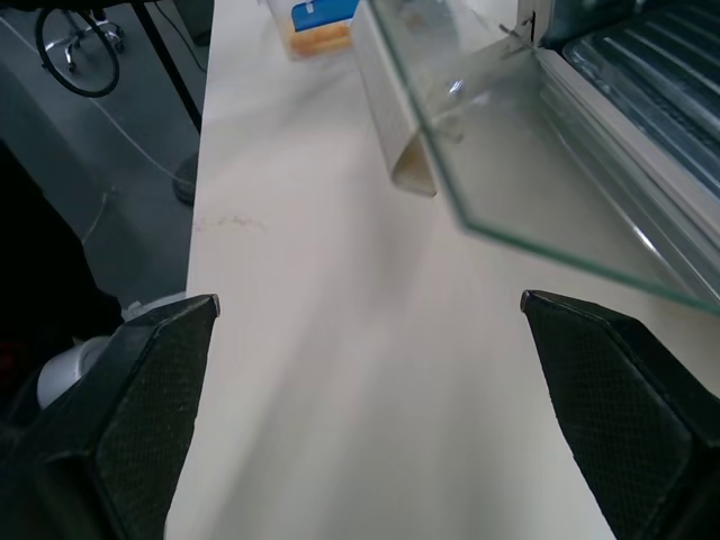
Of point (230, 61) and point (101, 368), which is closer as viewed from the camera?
point (101, 368)

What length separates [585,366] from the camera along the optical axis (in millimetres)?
77

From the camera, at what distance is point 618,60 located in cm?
24.8

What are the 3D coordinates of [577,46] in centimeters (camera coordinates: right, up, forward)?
(14.0, 13.8, 27.3)

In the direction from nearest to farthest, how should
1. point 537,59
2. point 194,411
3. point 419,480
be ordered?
point 194,411
point 419,480
point 537,59

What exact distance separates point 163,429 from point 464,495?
0.393ft

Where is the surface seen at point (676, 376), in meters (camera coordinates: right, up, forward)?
(0.047, -0.015, 0.063)

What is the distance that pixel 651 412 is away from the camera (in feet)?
0.201

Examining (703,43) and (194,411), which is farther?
(703,43)

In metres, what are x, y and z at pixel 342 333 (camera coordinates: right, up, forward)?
(-0.004, -0.032, 0.220)

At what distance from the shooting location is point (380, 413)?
188mm

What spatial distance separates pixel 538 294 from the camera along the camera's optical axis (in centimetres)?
9.8

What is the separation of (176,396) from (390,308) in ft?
0.506

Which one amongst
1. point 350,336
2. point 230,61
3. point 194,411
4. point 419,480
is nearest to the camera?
point 194,411

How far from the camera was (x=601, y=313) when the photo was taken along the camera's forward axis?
78 millimetres

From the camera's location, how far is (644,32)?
255 mm

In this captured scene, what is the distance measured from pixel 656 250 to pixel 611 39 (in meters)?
0.142

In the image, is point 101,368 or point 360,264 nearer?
point 101,368

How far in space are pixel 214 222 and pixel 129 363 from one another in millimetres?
248

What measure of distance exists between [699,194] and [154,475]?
213 millimetres

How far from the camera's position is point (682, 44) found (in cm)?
23.8

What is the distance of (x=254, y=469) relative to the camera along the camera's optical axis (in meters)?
0.184

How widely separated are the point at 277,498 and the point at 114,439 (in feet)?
0.444
